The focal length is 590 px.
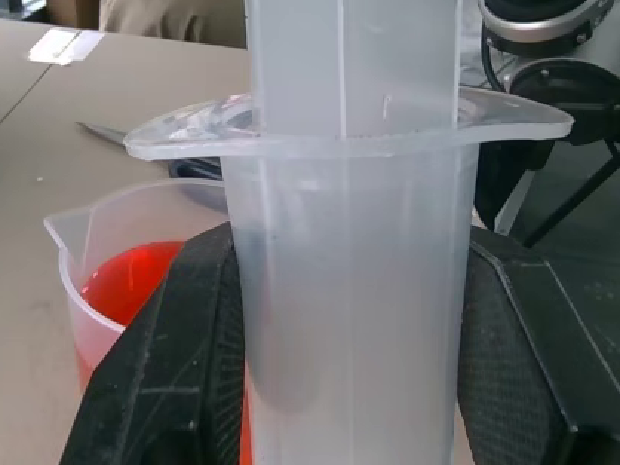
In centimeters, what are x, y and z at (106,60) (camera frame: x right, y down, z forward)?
(-20.2, -17.1, 56.2)

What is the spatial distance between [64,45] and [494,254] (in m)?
0.593

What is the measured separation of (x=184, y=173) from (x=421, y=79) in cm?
36.7

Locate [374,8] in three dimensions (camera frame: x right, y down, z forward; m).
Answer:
(0.008, -0.027, 0.070)

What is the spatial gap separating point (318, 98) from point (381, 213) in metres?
0.017

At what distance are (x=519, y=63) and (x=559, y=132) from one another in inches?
9.37

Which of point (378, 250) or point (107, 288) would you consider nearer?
point (378, 250)

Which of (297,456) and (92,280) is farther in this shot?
(92,280)

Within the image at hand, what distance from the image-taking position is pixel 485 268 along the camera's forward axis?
81 millimetres

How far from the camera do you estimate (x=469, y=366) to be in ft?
0.288

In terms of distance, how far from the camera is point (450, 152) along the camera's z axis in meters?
0.075

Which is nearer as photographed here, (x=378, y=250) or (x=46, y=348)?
(x=378, y=250)

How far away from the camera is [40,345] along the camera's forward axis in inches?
11.44

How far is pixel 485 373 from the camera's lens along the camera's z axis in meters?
0.079

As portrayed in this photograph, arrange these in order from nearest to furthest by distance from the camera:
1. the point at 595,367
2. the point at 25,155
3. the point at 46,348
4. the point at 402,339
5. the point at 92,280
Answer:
the point at 595,367
the point at 402,339
the point at 92,280
the point at 46,348
the point at 25,155

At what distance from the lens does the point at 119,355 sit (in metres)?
0.066

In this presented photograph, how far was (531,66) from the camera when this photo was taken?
293 mm

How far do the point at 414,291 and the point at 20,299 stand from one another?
0.955ft

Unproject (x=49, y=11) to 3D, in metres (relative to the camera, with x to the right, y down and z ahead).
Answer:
(-0.596, -0.507, 1.284)

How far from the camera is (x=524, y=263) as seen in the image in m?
0.079

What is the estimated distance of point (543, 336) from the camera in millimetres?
65

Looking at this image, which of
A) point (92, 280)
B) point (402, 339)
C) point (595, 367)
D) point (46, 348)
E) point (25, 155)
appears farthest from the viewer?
point (25, 155)

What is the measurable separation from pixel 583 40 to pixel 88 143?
1.146ft
